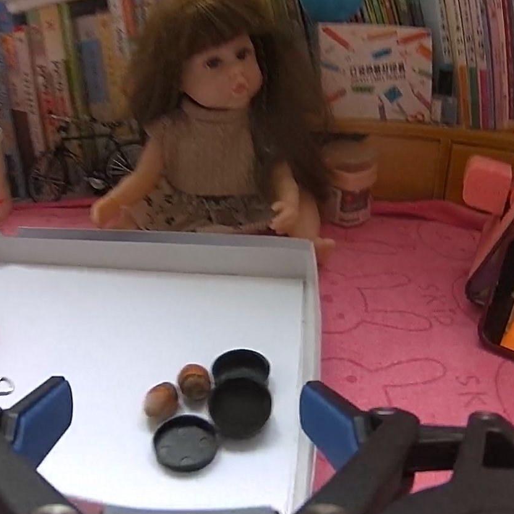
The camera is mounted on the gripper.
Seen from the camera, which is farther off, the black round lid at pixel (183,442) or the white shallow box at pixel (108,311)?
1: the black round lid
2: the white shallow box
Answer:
2
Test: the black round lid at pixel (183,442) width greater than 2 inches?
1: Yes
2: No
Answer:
2
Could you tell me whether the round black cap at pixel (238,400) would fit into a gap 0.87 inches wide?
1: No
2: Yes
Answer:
1
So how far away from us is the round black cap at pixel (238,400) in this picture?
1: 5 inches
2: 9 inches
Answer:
2
